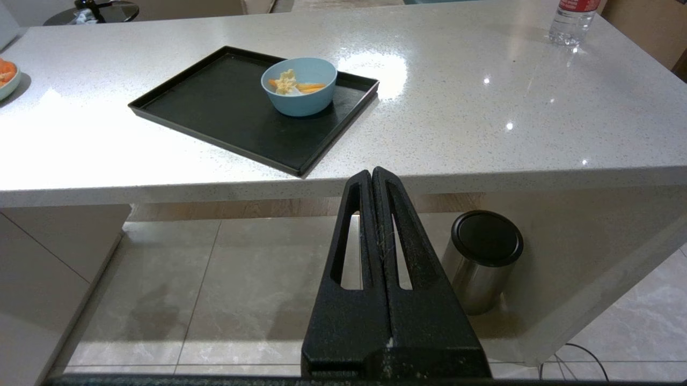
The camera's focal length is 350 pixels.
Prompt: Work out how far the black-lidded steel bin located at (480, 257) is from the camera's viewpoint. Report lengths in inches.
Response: 38.2 inches

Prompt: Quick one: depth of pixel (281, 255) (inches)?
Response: 53.8 inches

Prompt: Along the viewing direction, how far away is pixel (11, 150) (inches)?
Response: 20.3 inches

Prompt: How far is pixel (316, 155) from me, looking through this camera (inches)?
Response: 18.4 inches

